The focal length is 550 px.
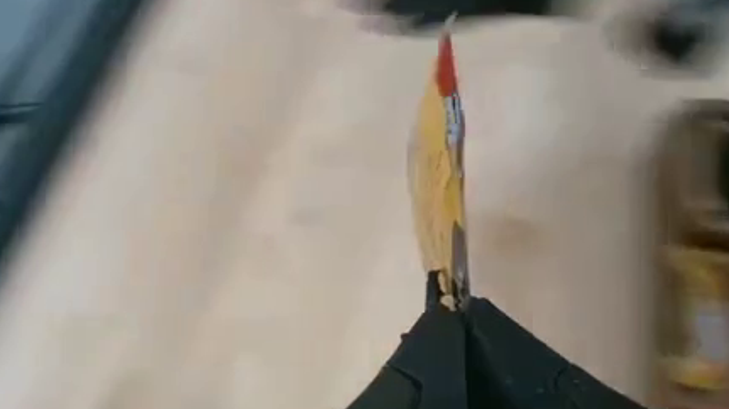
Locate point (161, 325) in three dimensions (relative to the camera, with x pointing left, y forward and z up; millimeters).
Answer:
(129, 358, -78)

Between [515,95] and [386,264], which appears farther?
[515,95]

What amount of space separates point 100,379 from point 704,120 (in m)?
0.383

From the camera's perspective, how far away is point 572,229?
330mm

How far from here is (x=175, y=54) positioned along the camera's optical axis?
444 mm

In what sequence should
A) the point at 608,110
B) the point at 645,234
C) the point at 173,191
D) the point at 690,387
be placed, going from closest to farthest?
the point at 690,387, the point at 645,234, the point at 608,110, the point at 173,191

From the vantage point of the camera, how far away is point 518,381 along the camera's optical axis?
0.068 metres

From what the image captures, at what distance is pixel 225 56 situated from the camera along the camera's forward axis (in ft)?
1.422

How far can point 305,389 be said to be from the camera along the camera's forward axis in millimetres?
325

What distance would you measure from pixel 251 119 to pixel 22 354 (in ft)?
0.710

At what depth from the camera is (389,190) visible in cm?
36.4

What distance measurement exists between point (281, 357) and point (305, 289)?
0.043 meters

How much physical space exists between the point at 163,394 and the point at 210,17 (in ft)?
0.948

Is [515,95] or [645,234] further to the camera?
[515,95]

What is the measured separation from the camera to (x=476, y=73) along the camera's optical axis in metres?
0.385

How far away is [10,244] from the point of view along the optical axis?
39.6 centimetres

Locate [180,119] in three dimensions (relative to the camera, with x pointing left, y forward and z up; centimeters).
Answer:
(13.6, 41.8, 6.3)

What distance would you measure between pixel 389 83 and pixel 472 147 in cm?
7.9

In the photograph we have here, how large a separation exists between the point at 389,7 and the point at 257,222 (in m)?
0.217

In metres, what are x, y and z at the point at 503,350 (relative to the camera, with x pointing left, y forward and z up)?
(-0.020, 0.077, -0.021)

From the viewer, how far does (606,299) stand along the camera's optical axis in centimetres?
31.0

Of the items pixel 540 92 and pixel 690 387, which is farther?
pixel 540 92

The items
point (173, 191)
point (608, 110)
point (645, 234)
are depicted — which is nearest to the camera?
point (645, 234)
